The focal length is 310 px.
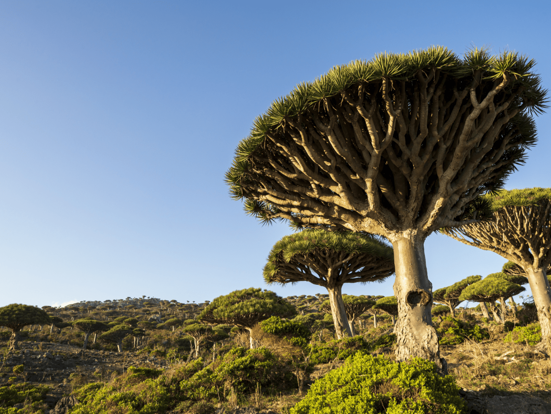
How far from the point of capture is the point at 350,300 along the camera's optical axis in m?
24.9

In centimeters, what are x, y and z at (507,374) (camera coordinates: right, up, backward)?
(569, -407, -754)

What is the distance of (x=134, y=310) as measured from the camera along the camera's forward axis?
2507 inches

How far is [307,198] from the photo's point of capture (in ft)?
25.0

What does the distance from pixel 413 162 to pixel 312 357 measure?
7.01 meters

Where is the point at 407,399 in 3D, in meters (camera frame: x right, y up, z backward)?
(1.78, -2.59, -4.19)

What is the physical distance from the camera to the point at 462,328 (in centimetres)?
1423

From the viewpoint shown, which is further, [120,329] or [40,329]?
[40,329]

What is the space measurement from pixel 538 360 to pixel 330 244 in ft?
23.8

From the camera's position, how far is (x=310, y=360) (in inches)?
371

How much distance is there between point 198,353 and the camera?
25.6 metres

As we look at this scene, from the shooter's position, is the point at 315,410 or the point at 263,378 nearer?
the point at 315,410

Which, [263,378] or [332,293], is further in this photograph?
[332,293]

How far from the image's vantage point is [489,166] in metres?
7.42

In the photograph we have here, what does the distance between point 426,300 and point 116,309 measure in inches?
2871

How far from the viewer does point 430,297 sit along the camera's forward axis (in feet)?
20.2

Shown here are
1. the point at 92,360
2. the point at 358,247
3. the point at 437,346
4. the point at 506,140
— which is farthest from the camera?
the point at 92,360

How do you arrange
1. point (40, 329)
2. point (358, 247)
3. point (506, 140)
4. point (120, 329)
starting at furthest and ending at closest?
1. point (40, 329)
2. point (120, 329)
3. point (358, 247)
4. point (506, 140)

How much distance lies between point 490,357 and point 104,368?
979 inches

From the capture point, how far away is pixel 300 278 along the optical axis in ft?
49.3

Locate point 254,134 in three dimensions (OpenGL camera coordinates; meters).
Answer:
(-0.47, 1.68, -7.29)

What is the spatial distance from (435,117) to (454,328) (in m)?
11.5

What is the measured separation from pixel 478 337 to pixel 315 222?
36.7 feet
